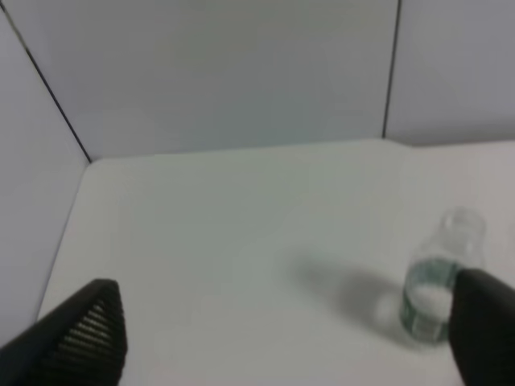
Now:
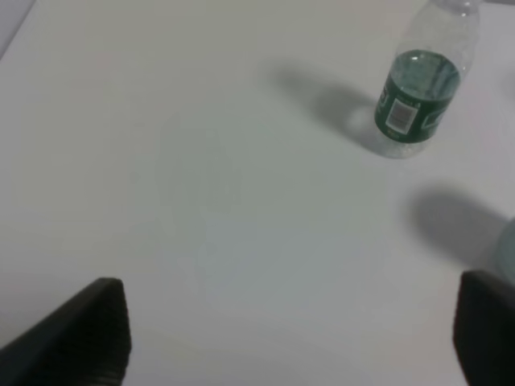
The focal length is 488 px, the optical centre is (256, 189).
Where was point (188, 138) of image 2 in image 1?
[216, 365]
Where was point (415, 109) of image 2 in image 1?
[441, 324]
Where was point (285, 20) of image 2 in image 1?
[291, 197]
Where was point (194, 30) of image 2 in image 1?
[205, 227]
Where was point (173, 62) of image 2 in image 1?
[190, 271]
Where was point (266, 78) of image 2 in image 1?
[283, 272]
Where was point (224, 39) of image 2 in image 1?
[236, 233]
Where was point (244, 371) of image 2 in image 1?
out of view
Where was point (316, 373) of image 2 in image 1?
out of view
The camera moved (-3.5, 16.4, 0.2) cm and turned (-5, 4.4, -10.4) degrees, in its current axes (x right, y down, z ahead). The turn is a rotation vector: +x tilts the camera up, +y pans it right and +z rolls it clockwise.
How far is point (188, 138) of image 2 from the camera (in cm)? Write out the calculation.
In image 1: (216, 365)
Lens distortion: small
With the camera's turn undone = (216, 365) rotated by (5, -4.4, 10.4) degrees = (153, 307)
Parallax in y = 307 - 138 = 169 px
Pixels from centre = 307 - 189 = 118 px
Depth = (focal length · move down - pixels from centre · move ahead) / parallax = (488 · 16.4 - 118 · 0.2) / 169 = (8003.2 - 23.6) / 169 = 7979.6 / 169 = 47.2 cm
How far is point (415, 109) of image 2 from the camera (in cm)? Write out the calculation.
In image 1: (441, 324)
Lens distortion: small
With the camera's turn undone = (441, 324) rotated by (5, -4.4, 10.4) degrees = (374, 303)
Parallax in y = 303 - 109 = 194 px
Pixels from centre = 303 - 189 = 114 px
Depth = (focal length · move down - pixels from centre · move ahead) / parallax = (488 · 16.4 - 114 · 0.2) / 194 = (8003.2 - 22.8) / 194 = 7980.4 / 194 = 41.1 cm
